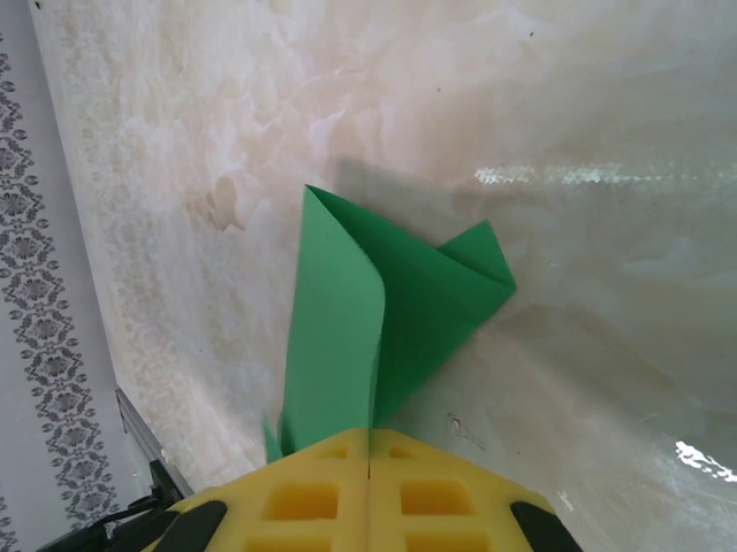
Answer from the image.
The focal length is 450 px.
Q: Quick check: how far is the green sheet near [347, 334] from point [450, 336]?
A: Looks like 3.0 cm.
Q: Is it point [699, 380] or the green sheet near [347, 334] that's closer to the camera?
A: Point [699, 380] sits closer.
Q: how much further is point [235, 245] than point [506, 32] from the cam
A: Approximately 13.1 cm.
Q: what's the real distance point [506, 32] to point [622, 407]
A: The distance is about 8.5 cm.
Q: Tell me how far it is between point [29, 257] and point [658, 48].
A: Best guess: 73.1 cm.
